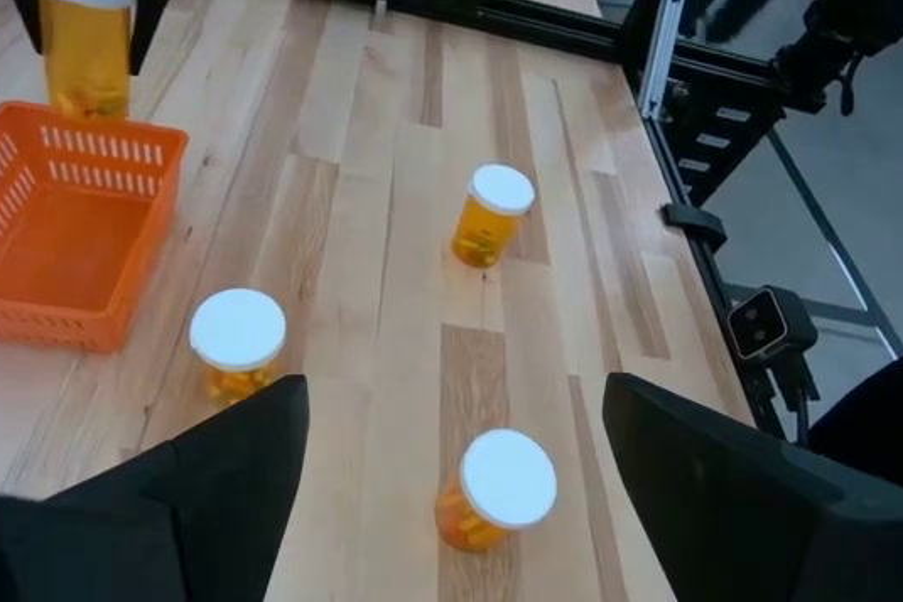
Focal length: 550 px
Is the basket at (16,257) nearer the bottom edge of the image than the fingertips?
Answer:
no
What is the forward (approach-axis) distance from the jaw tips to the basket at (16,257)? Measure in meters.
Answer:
roughly 0.225 m
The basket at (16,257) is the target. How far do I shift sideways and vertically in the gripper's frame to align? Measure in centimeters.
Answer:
25.5 cm left / 3.2 cm down
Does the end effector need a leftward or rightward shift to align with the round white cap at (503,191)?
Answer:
right
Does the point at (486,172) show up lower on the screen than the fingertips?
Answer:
no
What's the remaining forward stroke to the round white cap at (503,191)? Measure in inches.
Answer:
roughly 11.1 in
